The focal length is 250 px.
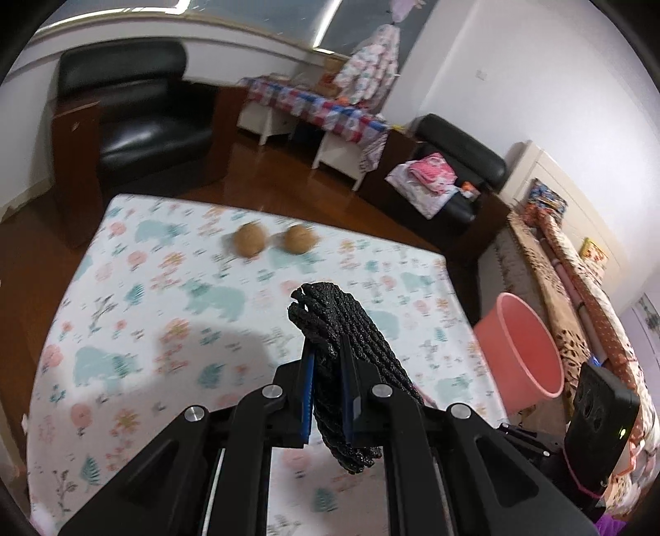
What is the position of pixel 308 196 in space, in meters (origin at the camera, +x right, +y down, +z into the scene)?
(-0.113, -0.492, 1.457)

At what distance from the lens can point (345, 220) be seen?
1.410m

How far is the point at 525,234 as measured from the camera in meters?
1.133

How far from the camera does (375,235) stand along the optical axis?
1407 millimetres

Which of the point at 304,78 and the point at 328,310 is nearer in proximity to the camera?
the point at 328,310

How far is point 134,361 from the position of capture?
0.150 m

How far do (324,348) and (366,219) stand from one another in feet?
4.850

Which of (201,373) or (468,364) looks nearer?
(201,373)

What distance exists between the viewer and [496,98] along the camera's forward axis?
1.336m

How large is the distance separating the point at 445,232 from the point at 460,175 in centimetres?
53.0

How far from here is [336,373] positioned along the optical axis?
0.100 m

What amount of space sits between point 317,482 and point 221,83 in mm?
1313

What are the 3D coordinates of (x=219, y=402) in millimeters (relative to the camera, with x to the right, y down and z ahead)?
(-81, 92, 162)

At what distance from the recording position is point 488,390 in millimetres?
255

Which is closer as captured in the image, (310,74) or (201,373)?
(201,373)

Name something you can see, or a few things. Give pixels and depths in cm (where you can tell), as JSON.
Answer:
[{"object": "black armchair", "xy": [136, 124], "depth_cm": 72.4}, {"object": "folded black mesh sleeve", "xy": [330, 313]}, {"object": "pink bin", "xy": [524, 346], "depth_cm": 41.0}]

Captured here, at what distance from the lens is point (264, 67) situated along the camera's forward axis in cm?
156.0

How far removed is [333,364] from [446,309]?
293 millimetres
